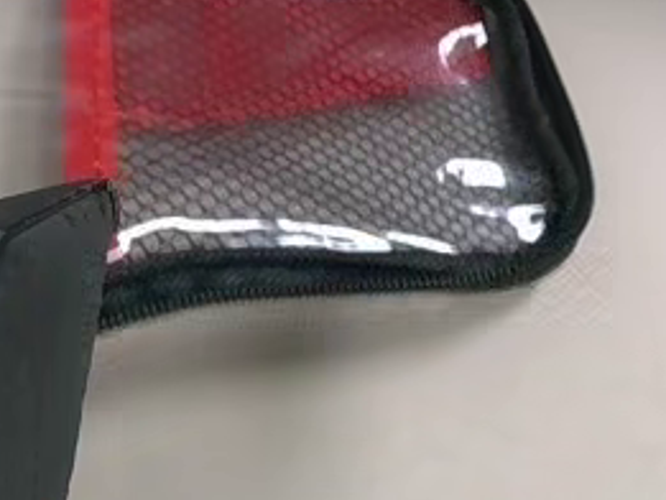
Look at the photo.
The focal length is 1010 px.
Question: In three-dimensional space, how far apart are pixel (452,340) and pixel (470,376)? Tell me briefly.
Answer: roughly 0.9 centimeters

Question: Distance of pixel (320,332) from the lens? Tell me briefly.
Answer: About 22.6 centimeters from the camera.

Question: How far back from the lens is pixel (424,381)? Tell me briefly.
Answer: Roughly 22.4 centimeters from the viewpoint.

Question: Please tell me the depth of pixel (207,309) as seen from the camera. Answer in a sentence.
Answer: I'd say 22.6 centimeters.

